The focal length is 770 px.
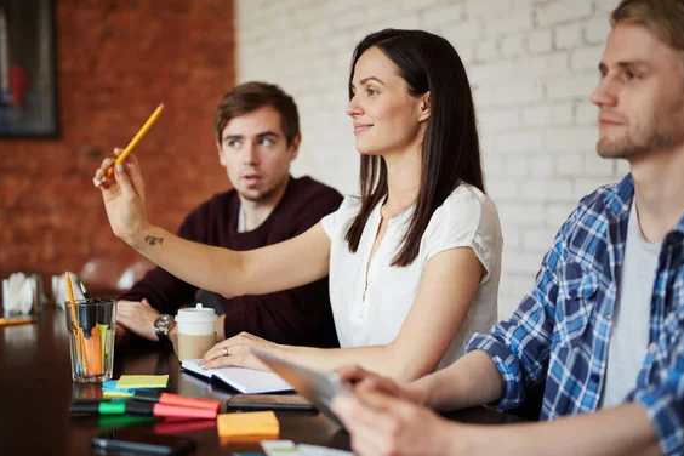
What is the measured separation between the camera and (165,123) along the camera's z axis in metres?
4.69

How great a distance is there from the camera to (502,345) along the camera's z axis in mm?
1353

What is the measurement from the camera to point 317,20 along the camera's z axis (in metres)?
4.19

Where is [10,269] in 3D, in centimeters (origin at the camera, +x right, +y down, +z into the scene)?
(-179, 23, 417)

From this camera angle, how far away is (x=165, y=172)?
4685 millimetres

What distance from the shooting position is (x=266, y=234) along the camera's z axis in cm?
239

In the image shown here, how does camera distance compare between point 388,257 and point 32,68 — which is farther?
point 32,68

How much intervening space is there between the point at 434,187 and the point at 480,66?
60.7 inches

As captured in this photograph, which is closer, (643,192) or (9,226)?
(643,192)

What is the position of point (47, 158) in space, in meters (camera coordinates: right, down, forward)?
(-1.65, -0.39, 4.35)

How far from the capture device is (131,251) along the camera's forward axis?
15.3 feet

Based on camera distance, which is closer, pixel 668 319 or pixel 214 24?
pixel 668 319

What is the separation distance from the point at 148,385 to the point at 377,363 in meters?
0.41

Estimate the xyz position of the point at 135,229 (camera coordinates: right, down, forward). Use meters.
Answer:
(-0.46, 0.00, 1.73)

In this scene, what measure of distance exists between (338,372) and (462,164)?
74 cm

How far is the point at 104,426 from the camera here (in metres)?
1.13

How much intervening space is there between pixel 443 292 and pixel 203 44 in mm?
3746

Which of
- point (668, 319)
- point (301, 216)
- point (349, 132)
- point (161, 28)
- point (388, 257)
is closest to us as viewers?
point (668, 319)

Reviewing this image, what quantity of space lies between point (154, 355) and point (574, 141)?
1671 millimetres

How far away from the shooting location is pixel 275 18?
15.0 feet

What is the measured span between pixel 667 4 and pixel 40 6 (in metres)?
3.85

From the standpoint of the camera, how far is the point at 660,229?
1.22m

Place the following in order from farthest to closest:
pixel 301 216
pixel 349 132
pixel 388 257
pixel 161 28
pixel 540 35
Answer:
1. pixel 161 28
2. pixel 349 132
3. pixel 540 35
4. pixel 301 216
5. pixel 388 257
